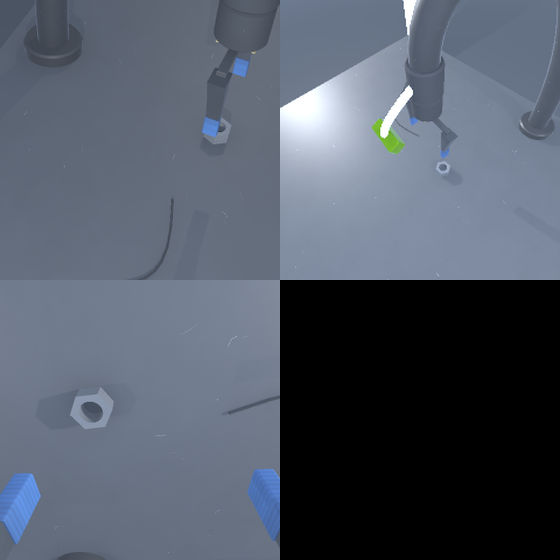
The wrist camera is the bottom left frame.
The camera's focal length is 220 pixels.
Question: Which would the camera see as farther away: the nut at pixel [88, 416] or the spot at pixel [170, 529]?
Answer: The spot at pixel [170, 529].

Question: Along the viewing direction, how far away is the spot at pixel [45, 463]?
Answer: Approximately 23.9 cm.

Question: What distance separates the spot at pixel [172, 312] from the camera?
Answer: Approximately 16.7 cm.

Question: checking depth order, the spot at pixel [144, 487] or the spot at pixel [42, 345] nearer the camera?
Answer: The spot at pixel [42, 345].

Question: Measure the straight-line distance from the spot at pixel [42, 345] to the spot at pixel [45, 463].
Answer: Approximately 12.6 cm.

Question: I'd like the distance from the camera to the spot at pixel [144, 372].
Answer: Approximately 19.0 cm.

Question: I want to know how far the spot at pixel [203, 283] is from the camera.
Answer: Approximately 15.8 cm.

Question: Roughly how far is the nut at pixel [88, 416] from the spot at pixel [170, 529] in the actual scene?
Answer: Approximately 20.6 cm.

